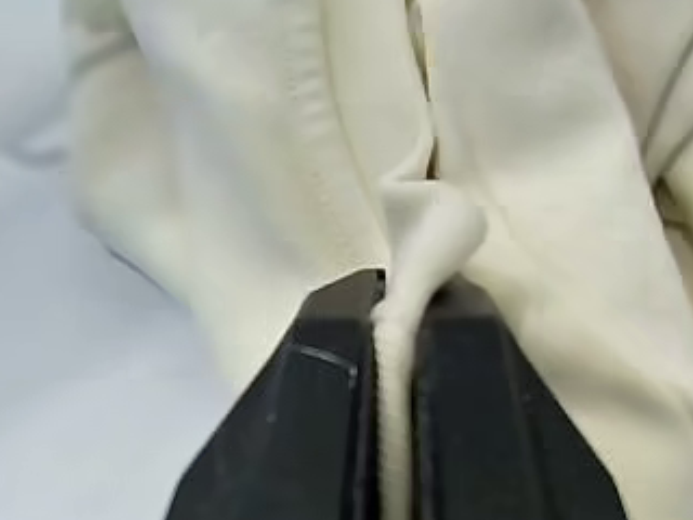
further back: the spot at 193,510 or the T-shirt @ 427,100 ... The T-shirt @ 427,100.
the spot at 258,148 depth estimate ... 118mm.
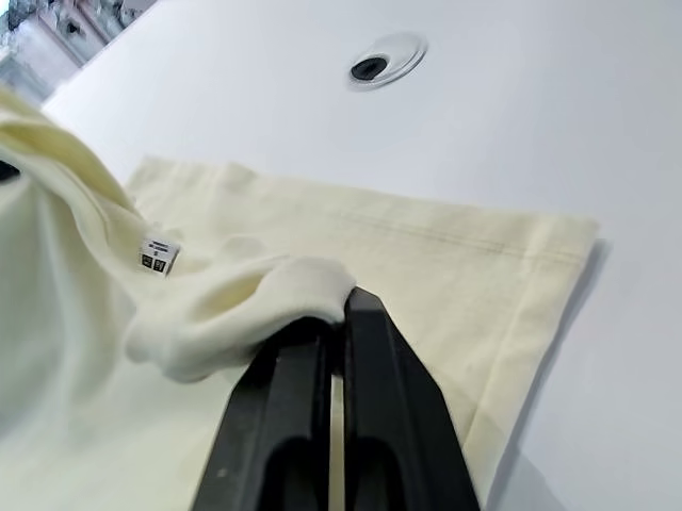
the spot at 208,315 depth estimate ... 67mm.
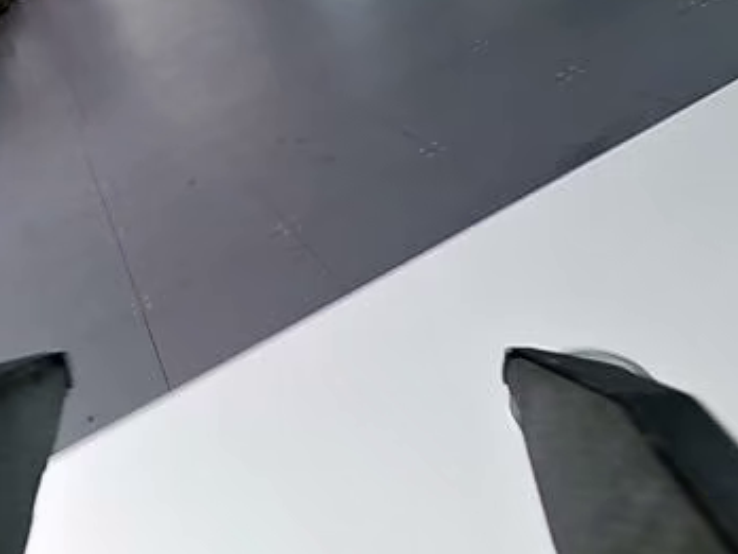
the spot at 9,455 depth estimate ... 77mm.
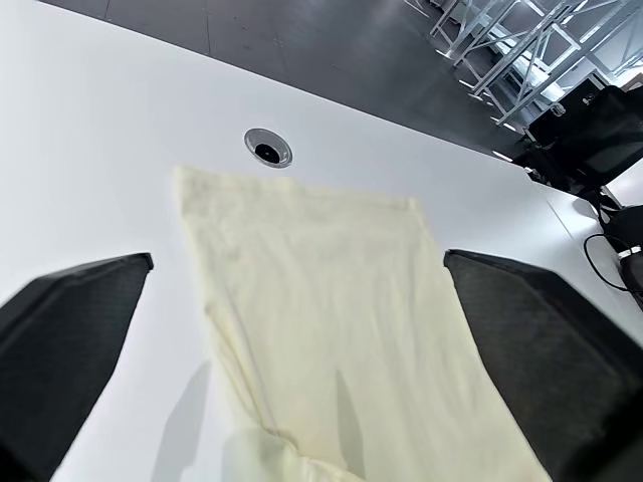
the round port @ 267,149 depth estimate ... 347mm.
